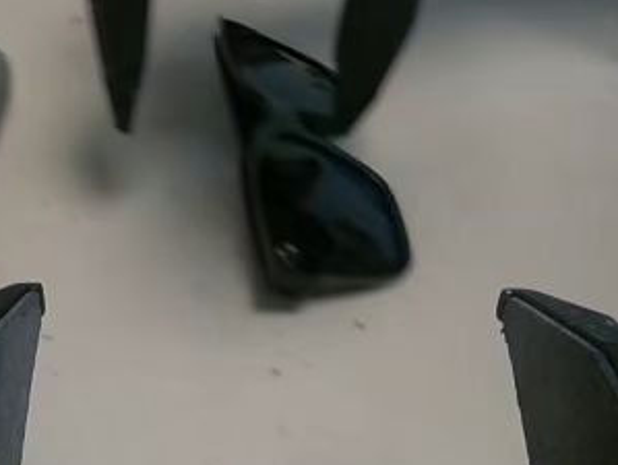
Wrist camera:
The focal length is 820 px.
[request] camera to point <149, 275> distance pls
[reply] 23.4 centimeters
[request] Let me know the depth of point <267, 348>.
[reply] 21.7 centimeters
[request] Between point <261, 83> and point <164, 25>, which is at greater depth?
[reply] point <164, 25>
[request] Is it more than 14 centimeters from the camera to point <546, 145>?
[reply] yes
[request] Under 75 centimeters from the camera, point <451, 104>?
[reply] yes
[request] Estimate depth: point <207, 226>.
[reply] 25.3 centimeters
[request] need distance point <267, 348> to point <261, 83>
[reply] 10.7 centimeters
